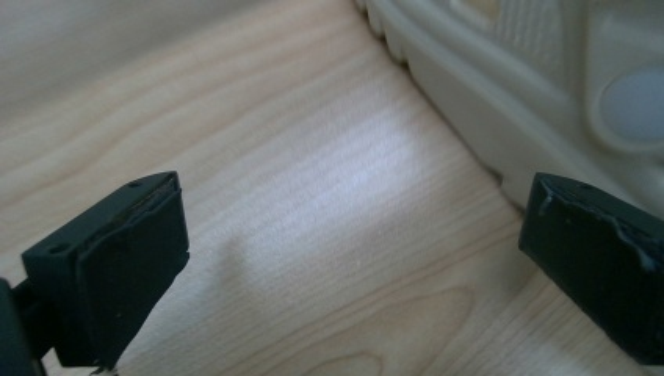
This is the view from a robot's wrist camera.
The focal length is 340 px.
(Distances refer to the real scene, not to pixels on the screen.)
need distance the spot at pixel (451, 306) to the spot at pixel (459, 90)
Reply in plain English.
About 3.3 inches apart.
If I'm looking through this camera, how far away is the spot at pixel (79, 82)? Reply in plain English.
Close to 5.6 inches.
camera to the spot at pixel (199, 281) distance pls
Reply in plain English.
I'd say 4.5 inches.
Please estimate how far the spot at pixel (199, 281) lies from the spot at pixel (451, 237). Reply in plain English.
They're about 3.5 inches apart.
